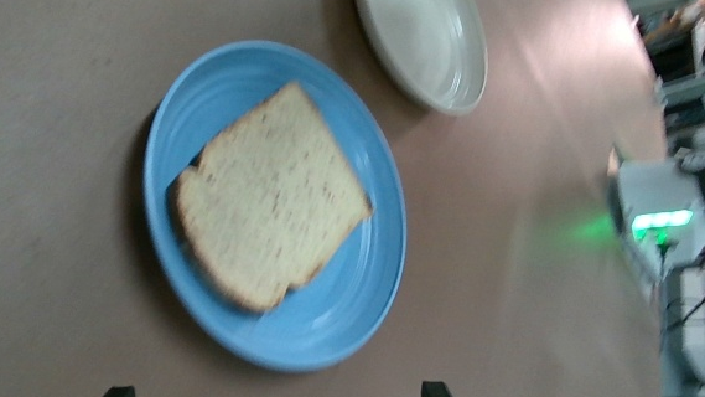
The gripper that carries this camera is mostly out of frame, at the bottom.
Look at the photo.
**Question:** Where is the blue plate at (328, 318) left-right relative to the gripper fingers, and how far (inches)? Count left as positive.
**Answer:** -0.8

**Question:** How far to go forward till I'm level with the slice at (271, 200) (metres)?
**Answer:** 0.131

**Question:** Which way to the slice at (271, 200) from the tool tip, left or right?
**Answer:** left

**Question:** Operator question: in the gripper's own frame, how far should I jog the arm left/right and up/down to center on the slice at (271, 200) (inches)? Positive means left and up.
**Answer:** [0.6, 2.3]

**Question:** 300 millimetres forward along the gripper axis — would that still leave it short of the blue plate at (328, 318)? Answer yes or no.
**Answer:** no

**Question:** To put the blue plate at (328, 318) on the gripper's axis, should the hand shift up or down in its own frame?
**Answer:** down

